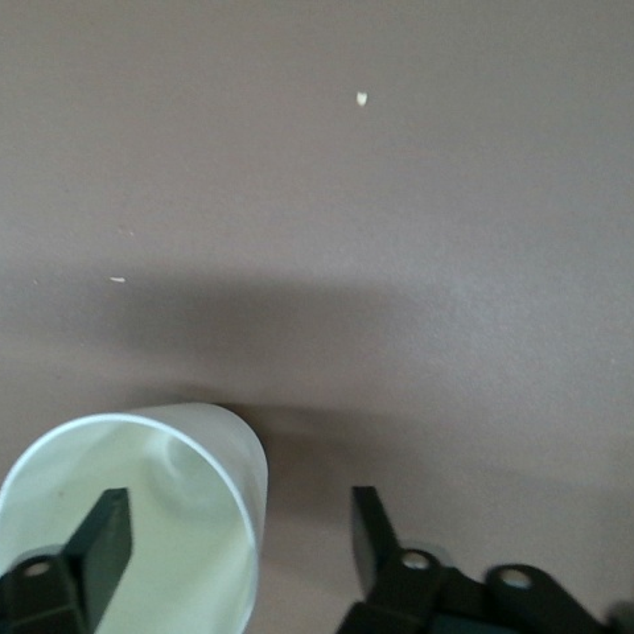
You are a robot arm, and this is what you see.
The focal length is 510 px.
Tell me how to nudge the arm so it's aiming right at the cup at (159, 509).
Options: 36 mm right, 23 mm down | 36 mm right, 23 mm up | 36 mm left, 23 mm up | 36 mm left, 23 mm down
36 mm left, 23 mm down

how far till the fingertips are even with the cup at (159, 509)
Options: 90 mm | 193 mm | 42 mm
42 mm

